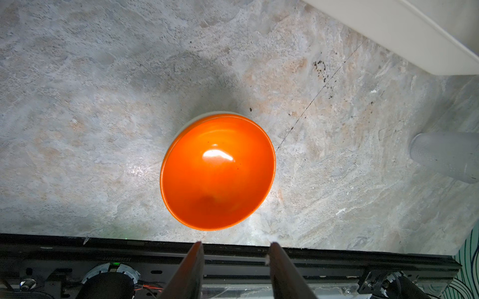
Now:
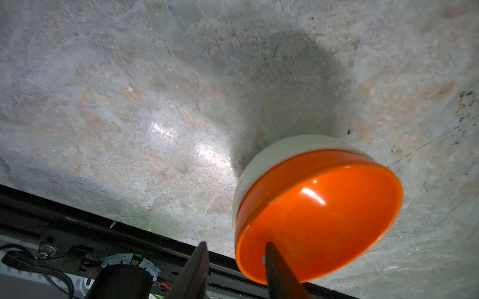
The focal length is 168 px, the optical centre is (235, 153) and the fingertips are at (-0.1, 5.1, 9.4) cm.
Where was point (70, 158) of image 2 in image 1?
[36, 189]
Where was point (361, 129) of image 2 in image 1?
[259, 105]
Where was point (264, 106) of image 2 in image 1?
[181, 107]
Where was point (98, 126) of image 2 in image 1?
[55, 156]
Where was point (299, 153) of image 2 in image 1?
[189, 127]
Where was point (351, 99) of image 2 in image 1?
[241, 86]
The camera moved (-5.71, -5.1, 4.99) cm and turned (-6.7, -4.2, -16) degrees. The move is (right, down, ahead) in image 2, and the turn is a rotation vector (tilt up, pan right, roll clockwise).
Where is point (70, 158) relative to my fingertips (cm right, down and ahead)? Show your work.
Same point in image 1: (36, 189)
Lens distortion: small
Corrected for the turn = (36, 189) rotated by (6.7, 4.2, 16) degrees = (64, 117)
Parallax in y = 117 − 158 = -41 px
Pixels from centre = 117 − 153 = -36 px
Depth = (focal length × move down − pixels from centre × move ahead) / parallax = (168 × (-5.1) − (-36) × 4.99) / (-41) = (-856.8 − (-179.64)) / (-41) = -677.16 / (-41) = 16.5 cm
Right of the camera = (x − centre x) × depth / focal length = (70 − 235) × 16.5 / 168 = -16.2 cm
Down from the camera = (y − centre y) × depth / focal length = (158 − 153) × 16.5 / 168 = 0.5 cm
Offset = (right, down, depth) − fingertips = (-16.2, 0.5, 16.5) − (-0.1, 5.1, 9.4) = (-16.1, -4.6, 7.1) cm
Between the fingers? no
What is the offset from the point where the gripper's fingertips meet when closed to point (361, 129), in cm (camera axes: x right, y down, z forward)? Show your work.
Same point in image 1: (259, 105)
Lens distortion: small
Corrected for the turn = (259, 105) rotated by (6.7, 4.2, 16) degrees = (289, 93)
Parallax in x = 289 − 361 = -72 px
Pixels from centre = 289 − 235 = 54 px
Depth = (focal length × move right − pixels from centre × move ahead) / parallax = (168 × (-5.71) − 54 × 4.99) / (-72) = (-959.28 − 269.46) / (-72) = -1228.74 / (-72) = 17.1 cm
Right of the camera ≈ 12.9 cm
Down from the camera ≈ -2.3 cm
Offset = (right, down, depth) − fingertips = (12.9, -2.3, 17.1) − (-0.1, 5.1, 9.4) = (13.0, -7.4, 7.7) cm
Between the fingers? no
